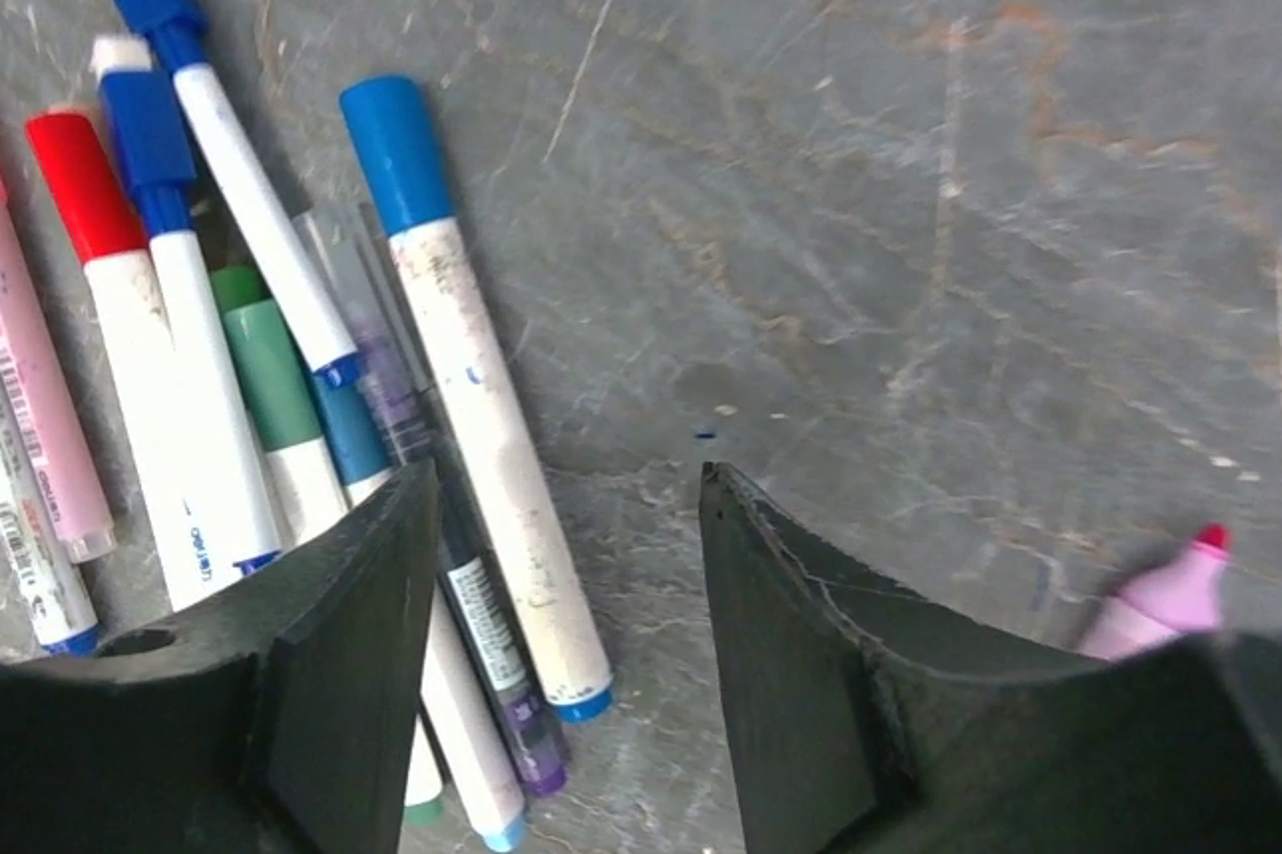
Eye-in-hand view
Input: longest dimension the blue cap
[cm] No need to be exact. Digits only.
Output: 3
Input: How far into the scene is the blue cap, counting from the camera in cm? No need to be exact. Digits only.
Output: 17
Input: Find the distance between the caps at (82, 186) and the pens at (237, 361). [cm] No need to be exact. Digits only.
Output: 5
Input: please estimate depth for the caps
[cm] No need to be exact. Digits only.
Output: 17
